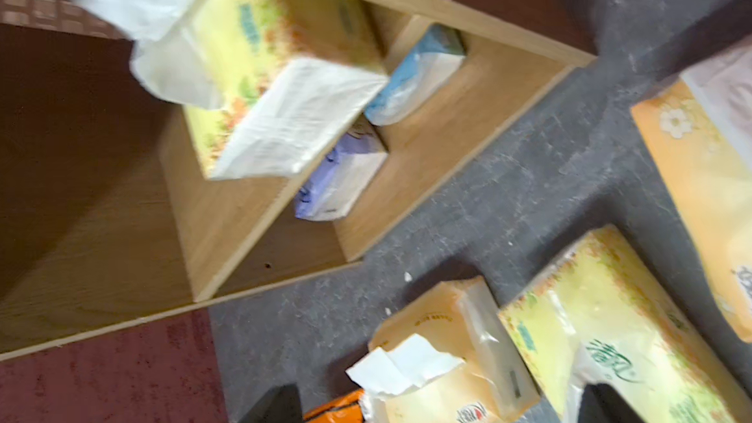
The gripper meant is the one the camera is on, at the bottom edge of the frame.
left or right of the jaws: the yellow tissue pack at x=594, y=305 right
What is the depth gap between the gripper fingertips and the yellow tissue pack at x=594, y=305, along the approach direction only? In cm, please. 13.1 cm
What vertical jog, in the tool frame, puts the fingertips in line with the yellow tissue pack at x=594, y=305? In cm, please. 9.4 cm down
